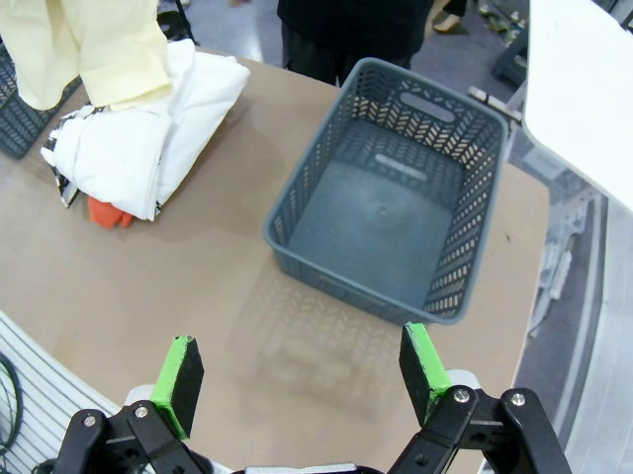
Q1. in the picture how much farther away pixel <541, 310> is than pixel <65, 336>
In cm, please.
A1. Approximately 95.1 cm

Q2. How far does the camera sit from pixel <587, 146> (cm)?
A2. Approximately 60.4 cm

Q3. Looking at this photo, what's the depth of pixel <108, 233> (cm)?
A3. Approximately 46.7 cm

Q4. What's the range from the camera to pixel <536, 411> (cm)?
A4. Approximately 8.1 cm

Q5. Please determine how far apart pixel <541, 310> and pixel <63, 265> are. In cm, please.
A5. Approximately 167.4 cm

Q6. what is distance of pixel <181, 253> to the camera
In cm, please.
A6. Approximately 46.7 cm

